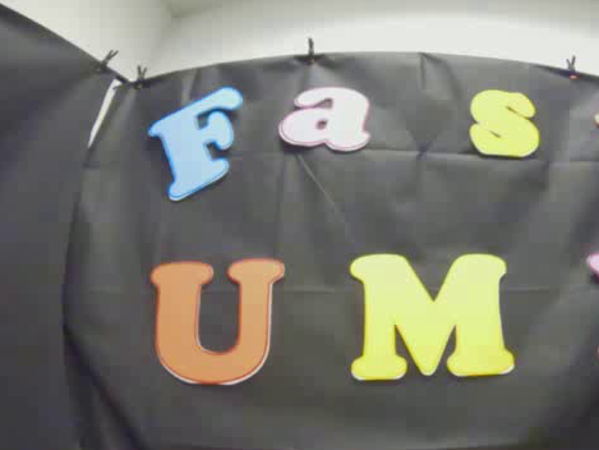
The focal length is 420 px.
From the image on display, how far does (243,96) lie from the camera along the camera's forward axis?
49.56 inches

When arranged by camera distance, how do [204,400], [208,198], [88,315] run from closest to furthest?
[204,400], [88,315], [208,198]

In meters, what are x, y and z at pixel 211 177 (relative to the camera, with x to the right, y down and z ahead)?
(-0.239, -0.155, 1.111)

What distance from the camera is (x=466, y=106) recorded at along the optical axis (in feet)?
3.644

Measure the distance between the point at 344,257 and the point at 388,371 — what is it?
306 millimetres

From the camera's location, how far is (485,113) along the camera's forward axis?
1.090 metres

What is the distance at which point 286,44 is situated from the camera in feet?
4.653

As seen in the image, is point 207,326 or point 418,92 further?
point 418,92

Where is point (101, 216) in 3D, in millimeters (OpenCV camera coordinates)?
(-550, -63, 1072)

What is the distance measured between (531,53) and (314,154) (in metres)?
0.923

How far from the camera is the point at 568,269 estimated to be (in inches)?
32.14

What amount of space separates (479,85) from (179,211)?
94.9cm

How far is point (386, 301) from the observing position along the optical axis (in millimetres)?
856

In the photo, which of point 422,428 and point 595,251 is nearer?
point 422,428

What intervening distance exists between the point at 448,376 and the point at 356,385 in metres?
0.189

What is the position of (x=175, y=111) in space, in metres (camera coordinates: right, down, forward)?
(-0.414, -0.433, 1.274)

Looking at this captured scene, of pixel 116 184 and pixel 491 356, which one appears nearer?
pixel 491 356

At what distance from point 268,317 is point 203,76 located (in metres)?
0.991

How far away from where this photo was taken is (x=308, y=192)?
1.034m

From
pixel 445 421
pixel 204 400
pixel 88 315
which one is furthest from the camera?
pixel 88 315

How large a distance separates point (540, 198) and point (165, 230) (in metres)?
0.950

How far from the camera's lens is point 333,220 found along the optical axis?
3.230 ft

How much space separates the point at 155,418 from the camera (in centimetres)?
80.4
